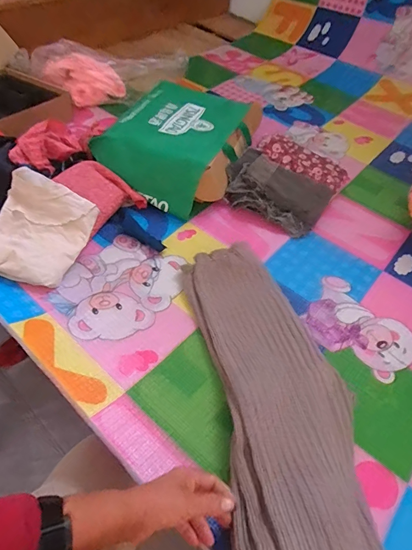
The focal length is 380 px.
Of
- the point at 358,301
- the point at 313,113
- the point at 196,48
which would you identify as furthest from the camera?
the point at 196,48

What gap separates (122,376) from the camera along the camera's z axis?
2.028ft

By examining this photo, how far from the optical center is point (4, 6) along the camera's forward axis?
1284 millimetres

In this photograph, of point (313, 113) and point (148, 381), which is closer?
point (148, 381)

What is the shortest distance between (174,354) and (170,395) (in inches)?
2.92

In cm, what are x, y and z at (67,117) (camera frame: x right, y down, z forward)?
(-38.4, -43.5, 106.1)

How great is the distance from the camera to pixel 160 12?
62.91 inches

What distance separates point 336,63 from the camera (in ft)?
5.115

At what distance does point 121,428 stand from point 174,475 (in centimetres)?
13.6

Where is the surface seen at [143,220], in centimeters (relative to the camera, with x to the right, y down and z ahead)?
(-14.3, -12.3, 86.8)

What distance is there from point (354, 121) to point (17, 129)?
40.28 inches

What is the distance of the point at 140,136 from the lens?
2.975ft

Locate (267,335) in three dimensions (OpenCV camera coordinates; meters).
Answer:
(0.109, 0.106, 0.674)

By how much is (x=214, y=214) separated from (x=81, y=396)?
0.509m

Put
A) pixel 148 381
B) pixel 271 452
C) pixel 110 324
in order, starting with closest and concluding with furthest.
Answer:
pixel 271 452 < pixel 148 381 < pixel 110 324

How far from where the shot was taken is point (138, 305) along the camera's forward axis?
0.724 m

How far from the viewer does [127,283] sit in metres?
0.757

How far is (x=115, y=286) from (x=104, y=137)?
0.383 metres

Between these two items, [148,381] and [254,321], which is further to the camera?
[254,321]

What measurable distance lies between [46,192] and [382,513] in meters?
0.778

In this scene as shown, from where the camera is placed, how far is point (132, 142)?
900 millimetres

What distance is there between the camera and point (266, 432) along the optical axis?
53.0 cm
